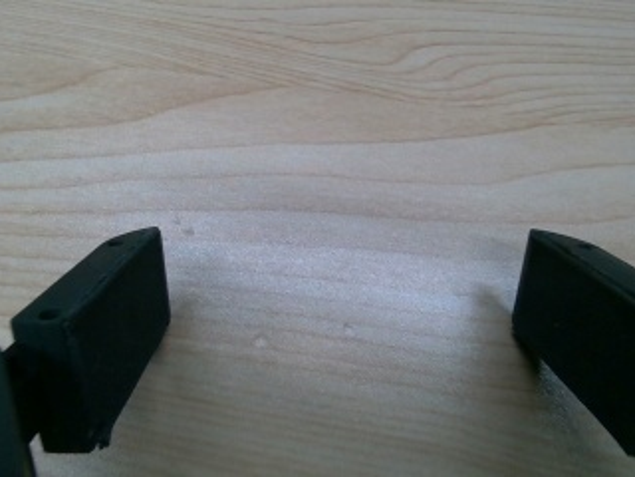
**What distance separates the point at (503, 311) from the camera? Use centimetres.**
10.3 centimetres

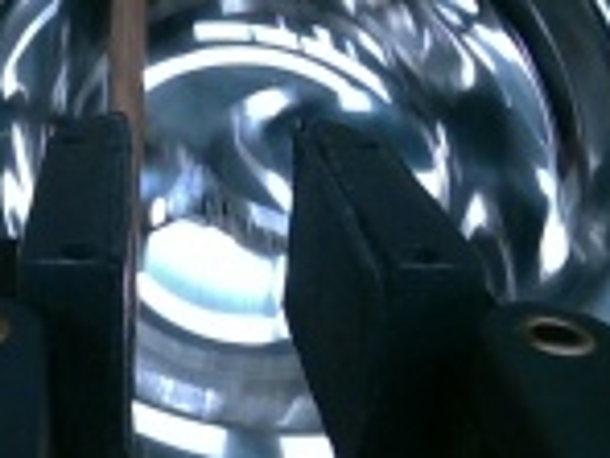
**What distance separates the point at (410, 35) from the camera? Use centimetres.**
19.5 centimetres

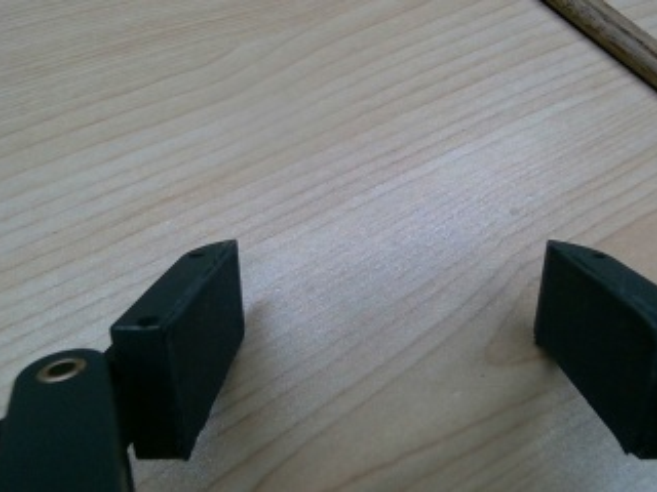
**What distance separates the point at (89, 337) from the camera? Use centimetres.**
10.8 centimetres

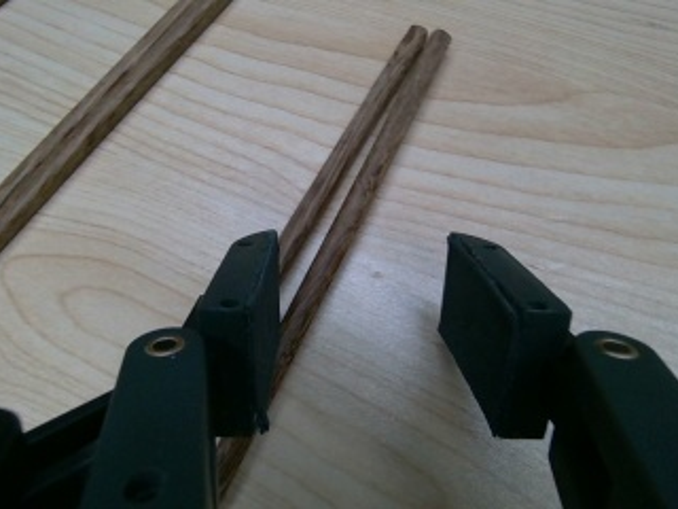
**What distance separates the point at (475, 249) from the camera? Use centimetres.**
8.5 centimetres

